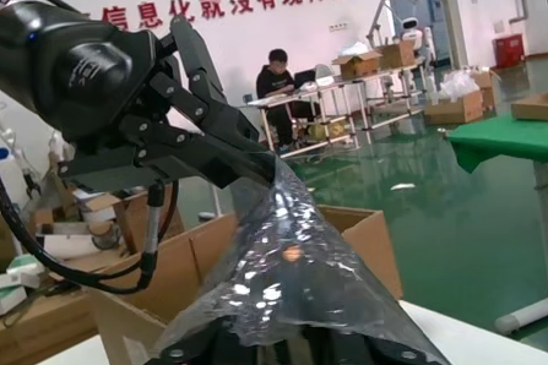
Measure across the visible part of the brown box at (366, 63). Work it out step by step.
True size ~ 41.1 cm
Edges: (341, 68), (381, 61)
Apparent size = sqrt((381 - 341)**2 + (68 - 61)**2) = 41 px
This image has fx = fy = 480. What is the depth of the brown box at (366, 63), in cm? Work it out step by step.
Distance from the camera = focal length * true size / apparent size = 480 * 41.1 / 41 = 481.2 cm
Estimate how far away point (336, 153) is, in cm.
484.7
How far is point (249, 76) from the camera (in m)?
5.57
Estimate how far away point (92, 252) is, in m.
2.21
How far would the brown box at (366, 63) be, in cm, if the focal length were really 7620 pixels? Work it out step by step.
Distance from the camera = focal length * true size / apparent size = 7620 * 41.1 / 41 = 7638.6 cm
